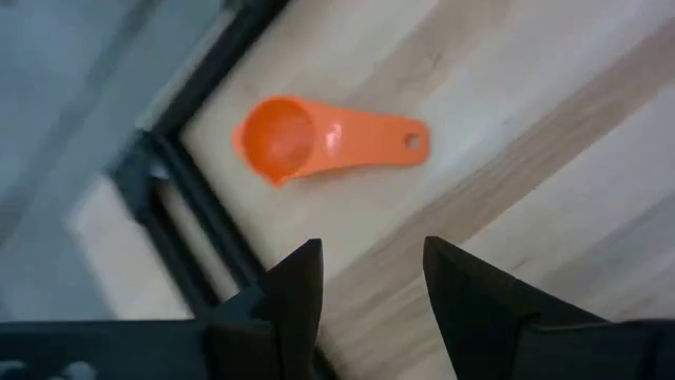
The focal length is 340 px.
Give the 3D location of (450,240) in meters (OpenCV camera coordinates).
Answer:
(0.073, 0.031, 0.225)

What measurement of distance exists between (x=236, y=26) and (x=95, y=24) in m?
1.479

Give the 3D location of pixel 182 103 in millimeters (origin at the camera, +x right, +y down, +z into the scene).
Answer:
(-138, -79, 298)

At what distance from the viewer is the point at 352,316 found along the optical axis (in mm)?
251

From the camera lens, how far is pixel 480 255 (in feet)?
0.714

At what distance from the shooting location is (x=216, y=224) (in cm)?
28.1

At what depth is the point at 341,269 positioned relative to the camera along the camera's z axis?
255mm

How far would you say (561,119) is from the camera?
201 mm

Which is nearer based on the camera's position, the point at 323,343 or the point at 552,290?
the point at 552,290

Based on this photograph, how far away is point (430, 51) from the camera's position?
0.232 metres

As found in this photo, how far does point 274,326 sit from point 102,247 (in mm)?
394

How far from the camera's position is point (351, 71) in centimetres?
25.4

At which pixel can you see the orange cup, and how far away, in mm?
(321, 139), 231 mm

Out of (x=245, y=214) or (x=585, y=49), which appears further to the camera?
(x=245, y=214)

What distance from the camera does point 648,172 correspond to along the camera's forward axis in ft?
0.606

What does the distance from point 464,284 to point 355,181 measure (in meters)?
0.178

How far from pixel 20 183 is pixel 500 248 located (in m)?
1.975

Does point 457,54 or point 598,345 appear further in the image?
point 457,54
